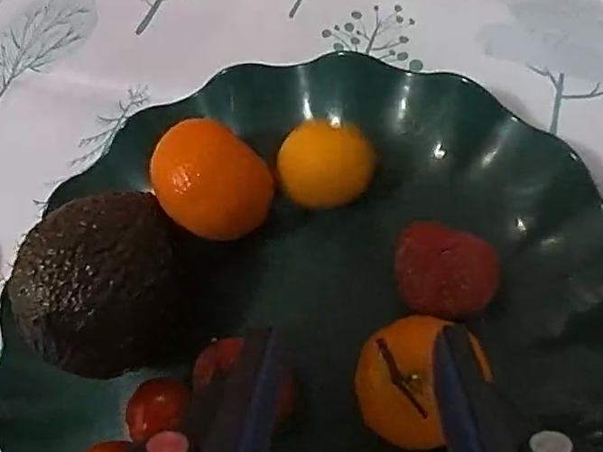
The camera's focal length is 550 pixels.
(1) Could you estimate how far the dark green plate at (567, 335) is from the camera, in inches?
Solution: 6.3
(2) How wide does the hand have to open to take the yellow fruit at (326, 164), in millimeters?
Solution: 34
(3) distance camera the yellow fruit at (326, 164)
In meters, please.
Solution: 0.184
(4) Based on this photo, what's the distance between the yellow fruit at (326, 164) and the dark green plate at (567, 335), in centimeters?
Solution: 9.7
